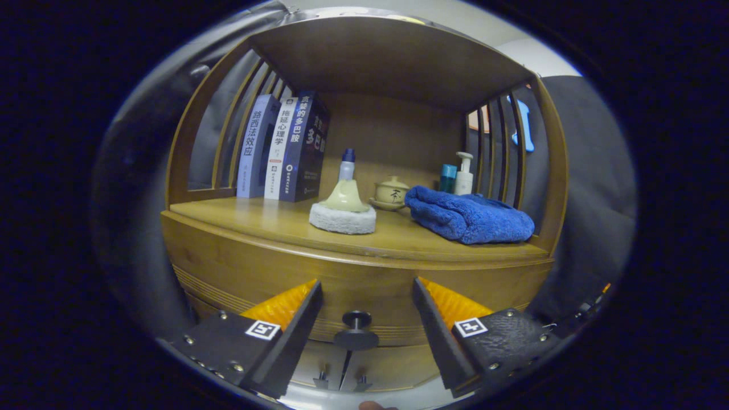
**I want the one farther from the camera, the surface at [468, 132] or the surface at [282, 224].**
The surface at [468, 132]

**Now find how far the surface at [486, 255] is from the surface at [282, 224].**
21.5 centimeters

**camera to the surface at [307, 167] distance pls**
36.0 centimeters

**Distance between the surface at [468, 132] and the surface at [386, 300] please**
52.0 centimeters

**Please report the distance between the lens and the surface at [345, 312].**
14.2 centimeters

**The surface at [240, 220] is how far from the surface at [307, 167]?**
23.2 centimeters

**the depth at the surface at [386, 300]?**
14.3 centimeters

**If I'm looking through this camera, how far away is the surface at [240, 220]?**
15.9 centimeters

